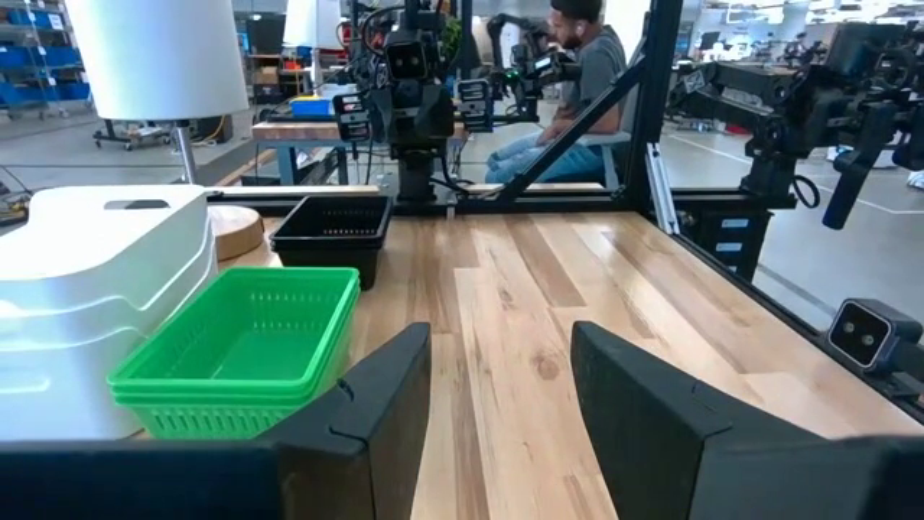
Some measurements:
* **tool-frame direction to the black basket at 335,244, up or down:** down
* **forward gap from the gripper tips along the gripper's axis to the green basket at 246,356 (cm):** 24.4
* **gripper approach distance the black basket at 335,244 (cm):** 37.1
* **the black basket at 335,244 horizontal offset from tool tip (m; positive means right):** -0.148
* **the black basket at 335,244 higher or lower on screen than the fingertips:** higher
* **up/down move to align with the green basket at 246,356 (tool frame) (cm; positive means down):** 15.0
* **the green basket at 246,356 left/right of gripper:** left
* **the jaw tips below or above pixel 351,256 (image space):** below
